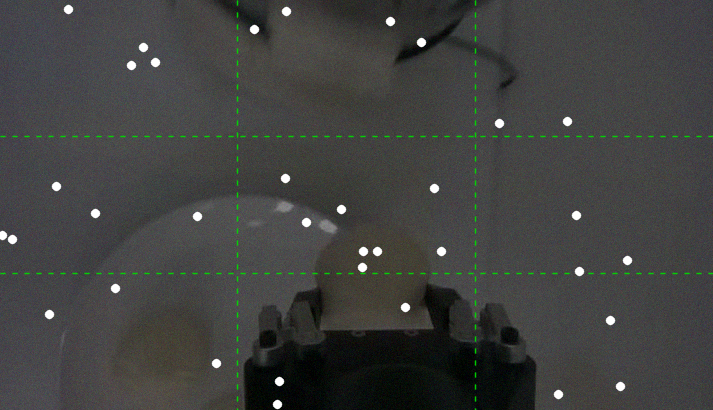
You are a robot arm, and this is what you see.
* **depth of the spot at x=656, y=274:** 26.2 in
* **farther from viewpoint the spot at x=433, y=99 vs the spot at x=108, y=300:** the spot at x=433, y=99
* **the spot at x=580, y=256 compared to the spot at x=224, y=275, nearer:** the spot at x=224, y=275
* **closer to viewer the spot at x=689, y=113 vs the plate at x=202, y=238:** the plate at x=202, y=238
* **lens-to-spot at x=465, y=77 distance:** 21.1 in
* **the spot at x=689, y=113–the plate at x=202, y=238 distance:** 35.1 in
